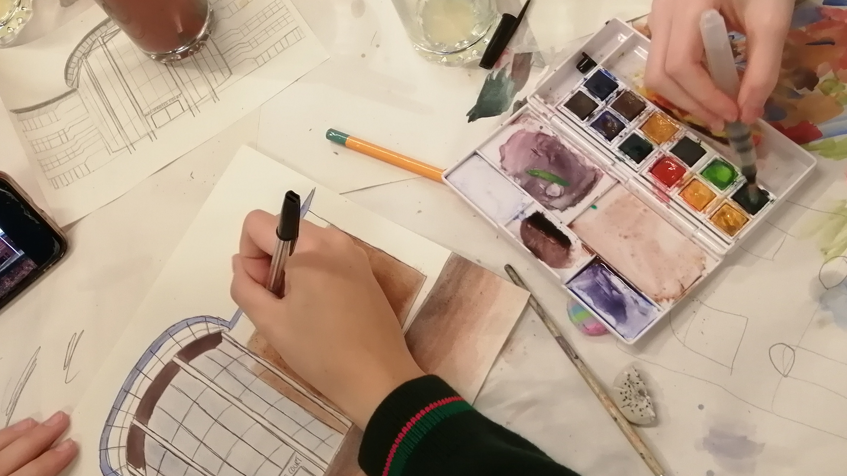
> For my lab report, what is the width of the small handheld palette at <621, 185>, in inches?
roughly 5.9 in
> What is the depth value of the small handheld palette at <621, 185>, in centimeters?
roughly 62.2 cm
